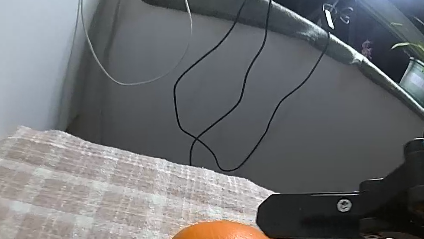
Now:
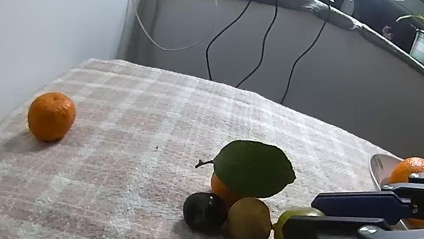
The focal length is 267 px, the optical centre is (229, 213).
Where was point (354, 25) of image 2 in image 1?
[354, 59]
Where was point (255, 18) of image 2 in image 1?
[240, 44]
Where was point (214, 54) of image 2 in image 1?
[184, 91]
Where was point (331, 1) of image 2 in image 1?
[330, 27]
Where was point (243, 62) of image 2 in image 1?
[218, 100]
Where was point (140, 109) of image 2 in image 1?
out of view
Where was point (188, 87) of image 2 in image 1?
[158, 195]
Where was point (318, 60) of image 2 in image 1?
[308, 99]
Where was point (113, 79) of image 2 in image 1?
[45, 189]
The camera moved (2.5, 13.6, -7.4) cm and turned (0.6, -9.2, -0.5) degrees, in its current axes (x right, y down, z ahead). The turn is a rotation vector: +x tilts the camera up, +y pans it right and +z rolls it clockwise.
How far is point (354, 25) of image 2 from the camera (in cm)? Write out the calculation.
Same point in image 1: (354, 59)
Lens distortion: too large to triangulate
Estimated depth: about 44.6 cm
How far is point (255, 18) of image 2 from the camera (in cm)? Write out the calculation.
Same point in image 1: (240, 44)
Lens distortion: too large to triangulate
Estimated depth: about 45.3 cm
